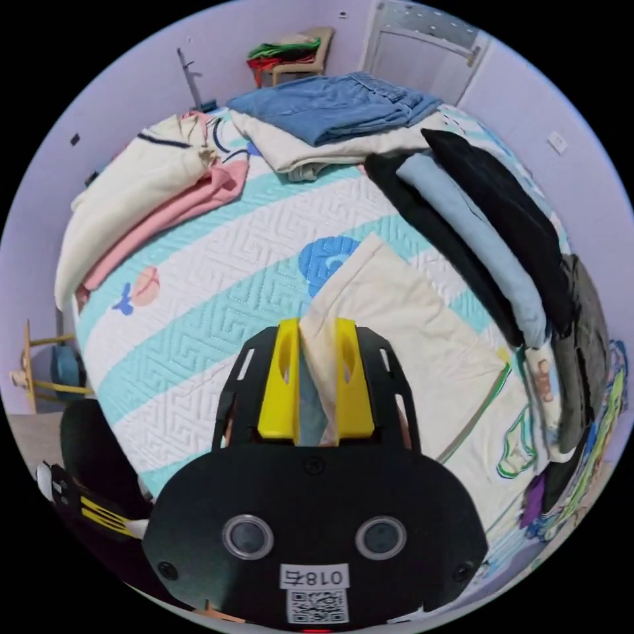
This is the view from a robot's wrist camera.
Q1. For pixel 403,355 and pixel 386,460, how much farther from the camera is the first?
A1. 13.0 centimeters, approximately.

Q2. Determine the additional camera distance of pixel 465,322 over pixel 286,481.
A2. Estimated 14.7 centimeters.

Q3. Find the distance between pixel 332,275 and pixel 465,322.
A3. 17.6 centimeters

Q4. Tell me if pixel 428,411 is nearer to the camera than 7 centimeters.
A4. no

